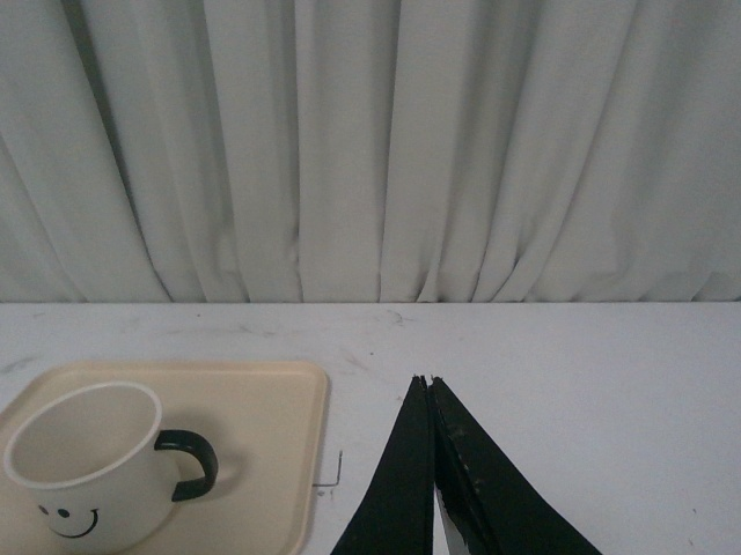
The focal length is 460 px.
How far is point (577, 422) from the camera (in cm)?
44.8
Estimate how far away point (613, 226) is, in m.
0.55
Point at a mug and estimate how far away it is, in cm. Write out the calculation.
Position in the image: (78, 436)
Edge pixels: (60, 397), (159, 524)
Size in the image = √((159 - 60)² + (524 - 397)²) = 161 px
Real size ≈ 11.9 cm
Distance = focal length × real size / size in the image = 460 × 11.9 / 161 = 34.0 cm
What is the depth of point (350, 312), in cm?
60.9
